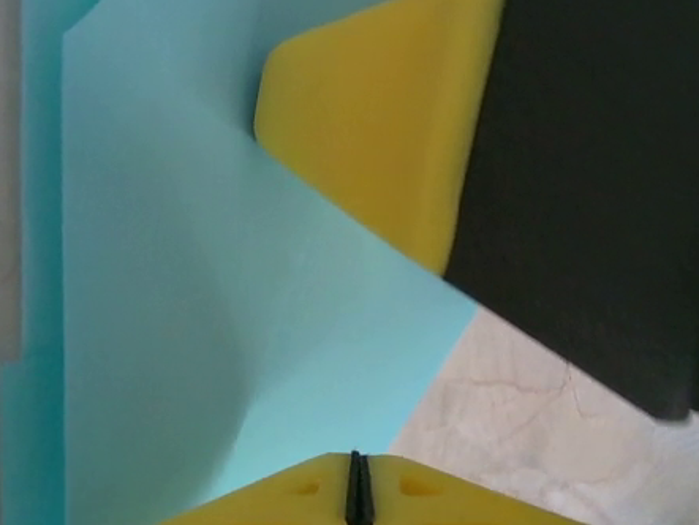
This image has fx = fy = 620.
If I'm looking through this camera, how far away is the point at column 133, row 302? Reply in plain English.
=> 9.0 cm.
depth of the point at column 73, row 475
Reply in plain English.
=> Estimated at 9.0 cm.
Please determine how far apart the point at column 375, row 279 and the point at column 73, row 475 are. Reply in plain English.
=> The distance is about 6.2 cm.
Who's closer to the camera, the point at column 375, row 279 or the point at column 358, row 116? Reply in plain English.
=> The point at column 358, row 116 sits closer.
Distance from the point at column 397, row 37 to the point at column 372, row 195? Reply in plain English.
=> Around 1.9 cm.
